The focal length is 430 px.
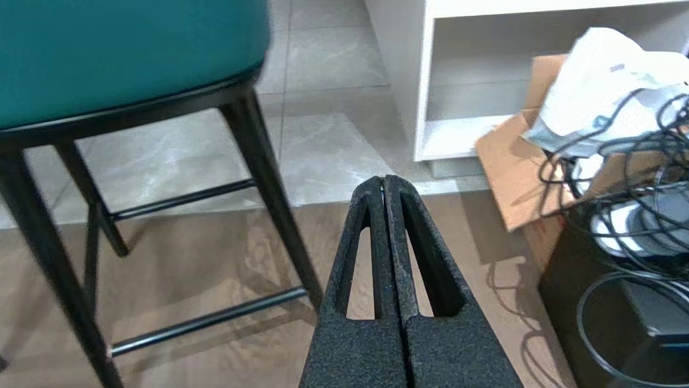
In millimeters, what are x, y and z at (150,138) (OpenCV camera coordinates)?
(-610, -172, 1348)

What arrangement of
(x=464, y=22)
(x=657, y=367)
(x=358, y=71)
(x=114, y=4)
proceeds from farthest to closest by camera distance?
(x=358, y=71) > (x=464, y=22) > (x=657, y=367) > (x=114, y=4)

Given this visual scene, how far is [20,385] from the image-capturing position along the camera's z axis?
77.2 centimetres

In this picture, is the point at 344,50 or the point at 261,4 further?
the point at 344,50

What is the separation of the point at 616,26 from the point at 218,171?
3.665 ft

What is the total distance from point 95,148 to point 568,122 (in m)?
1.31

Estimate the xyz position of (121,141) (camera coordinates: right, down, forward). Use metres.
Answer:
(-0.703, -0.164, 1.349)

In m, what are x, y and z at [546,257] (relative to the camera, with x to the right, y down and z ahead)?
(0.420, 0.132, 0.871)

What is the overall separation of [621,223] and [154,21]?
65.2 cm

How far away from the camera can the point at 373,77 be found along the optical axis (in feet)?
5.15

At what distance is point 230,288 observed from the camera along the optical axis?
907 mm

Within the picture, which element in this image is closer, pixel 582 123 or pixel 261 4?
pixel 261 4

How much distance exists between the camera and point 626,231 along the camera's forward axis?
1.990 ft

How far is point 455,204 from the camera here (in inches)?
41.95

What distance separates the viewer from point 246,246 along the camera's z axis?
3.262 ft

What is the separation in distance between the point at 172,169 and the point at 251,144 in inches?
30.02

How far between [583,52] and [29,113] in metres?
0.75

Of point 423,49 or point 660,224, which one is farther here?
point 423,49

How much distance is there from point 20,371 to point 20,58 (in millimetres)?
708

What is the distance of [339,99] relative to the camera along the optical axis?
1.47 metres

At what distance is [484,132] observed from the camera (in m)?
1.08

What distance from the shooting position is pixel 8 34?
0.35m

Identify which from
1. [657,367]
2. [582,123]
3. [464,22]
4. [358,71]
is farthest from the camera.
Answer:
[358,71]
